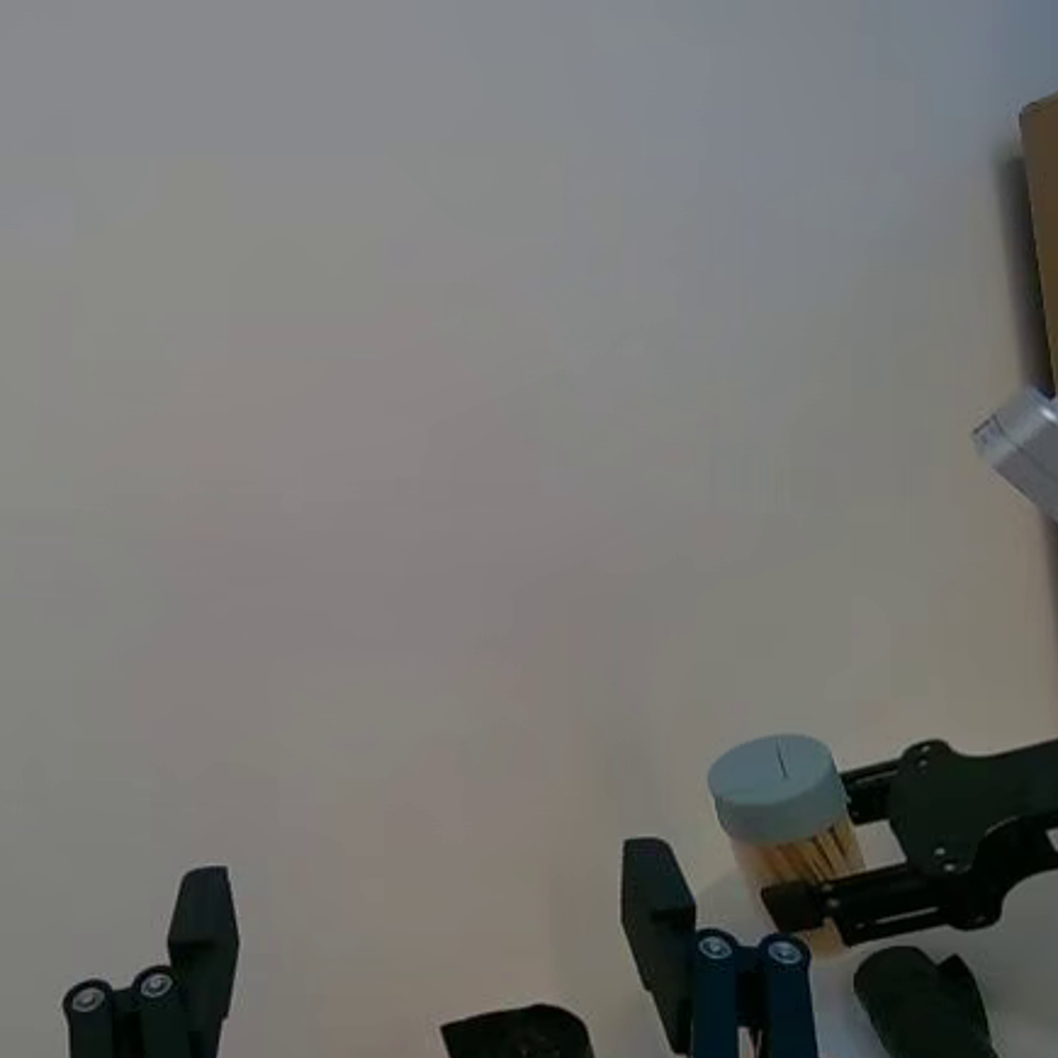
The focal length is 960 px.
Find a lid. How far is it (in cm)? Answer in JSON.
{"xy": [777, 789], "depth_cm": 36.8}
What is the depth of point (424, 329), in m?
0.47
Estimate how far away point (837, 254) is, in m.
0.66
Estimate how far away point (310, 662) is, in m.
0.43
